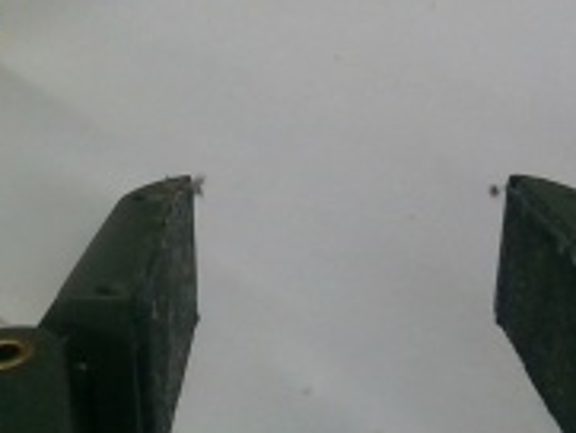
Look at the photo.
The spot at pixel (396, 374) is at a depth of 7.5 inches.
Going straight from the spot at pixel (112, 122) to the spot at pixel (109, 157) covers 0.7 inches.
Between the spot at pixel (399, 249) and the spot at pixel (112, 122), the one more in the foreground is the spot at pixel (399, 249).
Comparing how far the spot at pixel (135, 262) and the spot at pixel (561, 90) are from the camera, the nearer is the spot at pixel (135, 262).
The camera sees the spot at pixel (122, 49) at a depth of 11.8 inches.
